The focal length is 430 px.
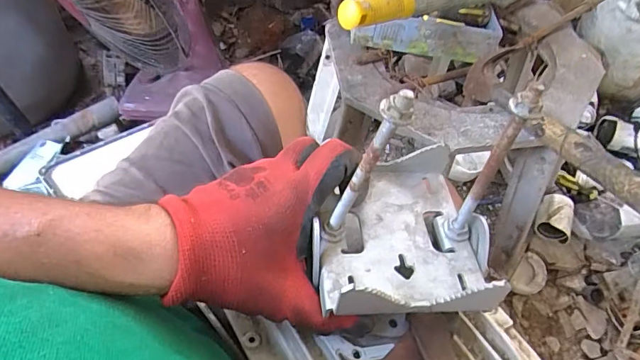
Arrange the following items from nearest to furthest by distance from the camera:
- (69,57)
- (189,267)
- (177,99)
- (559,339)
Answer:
(189,267), (177,99), (559,339), (69,57)

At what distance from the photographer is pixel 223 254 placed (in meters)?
0.24

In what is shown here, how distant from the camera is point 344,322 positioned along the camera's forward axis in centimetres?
26.0

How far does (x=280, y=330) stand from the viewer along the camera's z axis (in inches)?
11.77

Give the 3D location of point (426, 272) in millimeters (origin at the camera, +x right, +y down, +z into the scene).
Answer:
(67, 58, 268)

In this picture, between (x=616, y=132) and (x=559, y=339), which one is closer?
(x=559, y=339)

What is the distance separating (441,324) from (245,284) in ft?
0.42

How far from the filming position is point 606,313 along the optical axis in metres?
0.78

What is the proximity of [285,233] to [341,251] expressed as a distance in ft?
0.13

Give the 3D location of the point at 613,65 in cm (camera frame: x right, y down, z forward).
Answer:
(69.3, -27.1, 100.9)

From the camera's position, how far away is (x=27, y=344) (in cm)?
17.6

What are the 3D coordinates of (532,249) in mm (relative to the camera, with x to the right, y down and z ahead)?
(420, 138, 845)

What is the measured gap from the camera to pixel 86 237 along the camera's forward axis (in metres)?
0.23

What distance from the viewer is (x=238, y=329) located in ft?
1.06

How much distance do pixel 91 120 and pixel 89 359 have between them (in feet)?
2.92

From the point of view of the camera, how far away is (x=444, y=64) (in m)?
0.66

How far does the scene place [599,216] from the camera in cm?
83.6

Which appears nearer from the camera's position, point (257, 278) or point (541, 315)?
point (257, 278)

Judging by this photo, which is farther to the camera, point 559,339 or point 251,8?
point 251,8

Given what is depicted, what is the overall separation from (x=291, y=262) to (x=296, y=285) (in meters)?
0.01

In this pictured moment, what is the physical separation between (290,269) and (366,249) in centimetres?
5.3

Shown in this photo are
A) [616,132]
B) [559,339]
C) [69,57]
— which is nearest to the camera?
[559,339]

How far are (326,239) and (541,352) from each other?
0.69 meters
